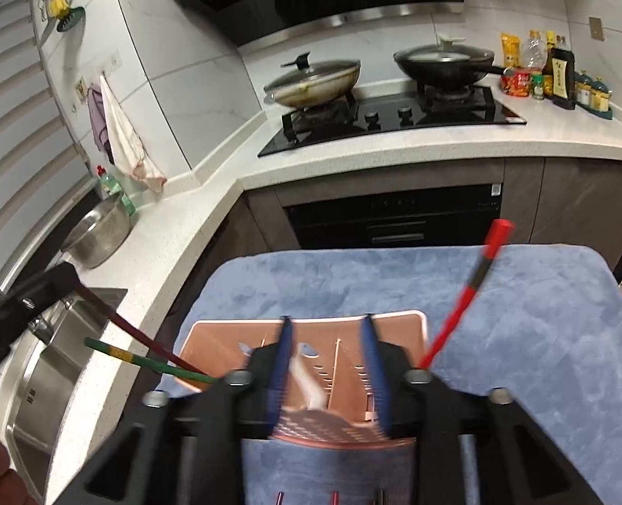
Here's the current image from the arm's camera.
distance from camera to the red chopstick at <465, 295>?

136 millimetres.

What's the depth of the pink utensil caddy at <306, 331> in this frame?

194 millimetres.

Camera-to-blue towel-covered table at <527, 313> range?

253 millimetres.

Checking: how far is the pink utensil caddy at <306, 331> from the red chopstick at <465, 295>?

111 millimetres.

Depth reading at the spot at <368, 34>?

813 millimetres.

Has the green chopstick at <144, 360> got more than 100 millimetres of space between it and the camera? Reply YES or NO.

YES.

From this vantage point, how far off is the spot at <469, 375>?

234 millimetres.

